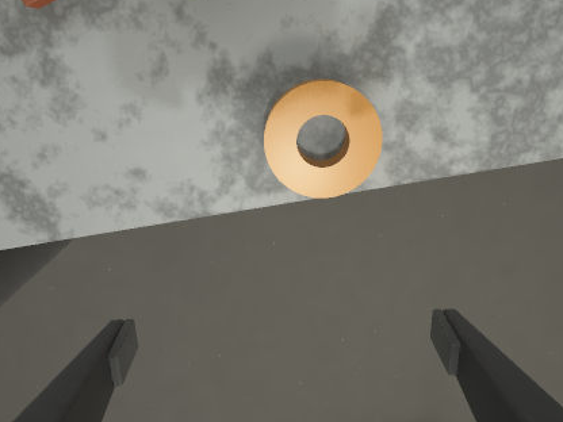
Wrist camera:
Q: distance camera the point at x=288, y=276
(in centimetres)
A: 110.1 centimetres
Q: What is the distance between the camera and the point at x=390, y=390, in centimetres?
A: 120.5 centimetres
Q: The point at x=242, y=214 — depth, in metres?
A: 1.051 metres
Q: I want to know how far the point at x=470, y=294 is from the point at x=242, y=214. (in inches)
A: 22.2 inches
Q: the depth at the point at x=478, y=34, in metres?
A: 0.283 metres
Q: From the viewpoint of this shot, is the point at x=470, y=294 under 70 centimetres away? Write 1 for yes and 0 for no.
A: 0
